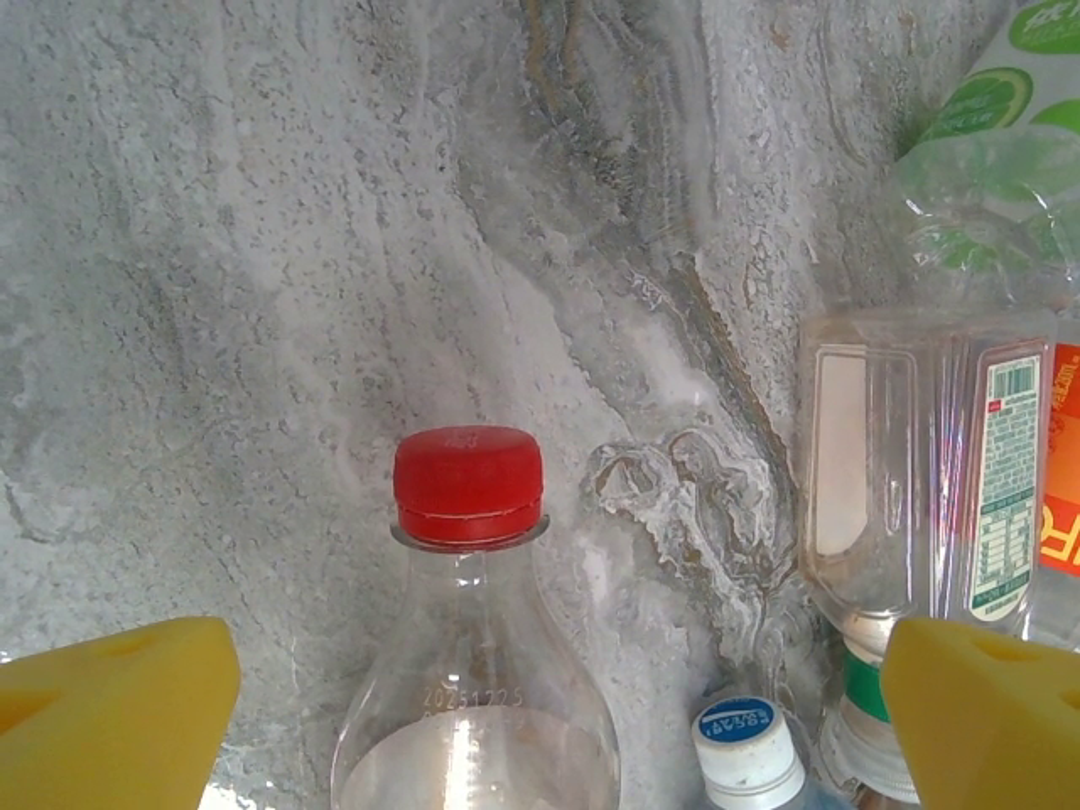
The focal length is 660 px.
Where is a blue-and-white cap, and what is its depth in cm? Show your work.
Pixel: (751, 766)
Opposite edges: (702, 766), (792, 743)
Apparent size = sqrt((792 - 702)^2 + (766 - 743)^2) = 93 px
Real size ≈ 2.9 cm
Distance from the camera = focal length * real size / apparent size = 660 * 2.9 / 93 = 20.6 cm
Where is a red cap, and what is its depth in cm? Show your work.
Pixel: (466, 481)
Opposite edges: (395, 491), (541, 477)
Apparent size = sqrt((541 - 395)^2 + (491 - 477)^2) = 147 px
Real size ≈ 2.9 cm
Distance from the camera = focal length * real size / apparent size = 660 * 2.9 / 147 = 13.0 cm
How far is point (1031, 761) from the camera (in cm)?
6.6
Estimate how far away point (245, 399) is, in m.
0.144
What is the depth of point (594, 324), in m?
0.183
